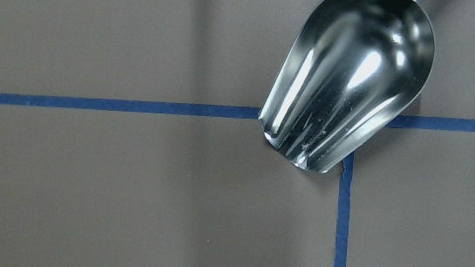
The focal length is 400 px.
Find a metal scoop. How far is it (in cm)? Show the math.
Position in the image: (359, 61)
Edge pixels: (309, 18), (425, 80)
Size in pixels = sqrt((425 - 309)^2 + (80 - 18)^2) = 132 px
Actual size ≈ 9.5 cm
Depth = focal length * actual size / size in pixels = 400 * 9.5 / 132 = 28.8 cm
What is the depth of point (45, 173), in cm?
36.4
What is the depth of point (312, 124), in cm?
31.7
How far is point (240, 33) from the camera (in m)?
0.34
